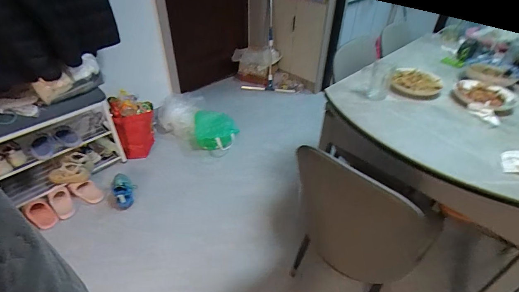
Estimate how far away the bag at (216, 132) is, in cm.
191.7
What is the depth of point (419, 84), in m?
1.081
